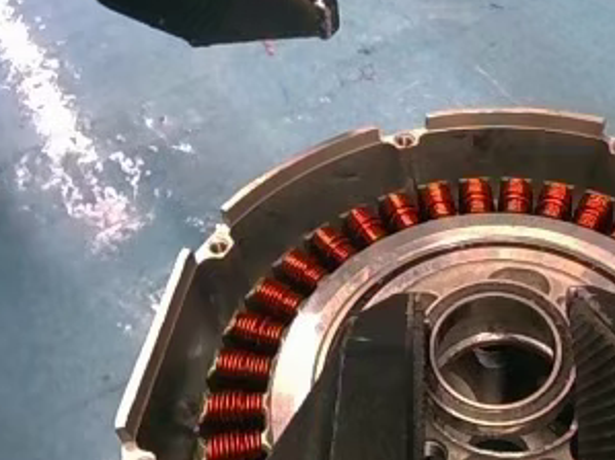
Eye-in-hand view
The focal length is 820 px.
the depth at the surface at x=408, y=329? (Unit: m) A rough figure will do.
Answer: I'd estimate 0.09 m.
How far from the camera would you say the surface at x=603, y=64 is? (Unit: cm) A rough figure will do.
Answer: Close to 18 cm.
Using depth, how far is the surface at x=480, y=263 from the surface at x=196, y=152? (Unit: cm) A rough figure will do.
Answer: ~9 cm
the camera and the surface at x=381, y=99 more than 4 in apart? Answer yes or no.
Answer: Yes
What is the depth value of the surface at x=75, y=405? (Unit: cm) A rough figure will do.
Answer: Roughly 15 cm from the viewpoint.
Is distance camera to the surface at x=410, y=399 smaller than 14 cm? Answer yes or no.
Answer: Yes
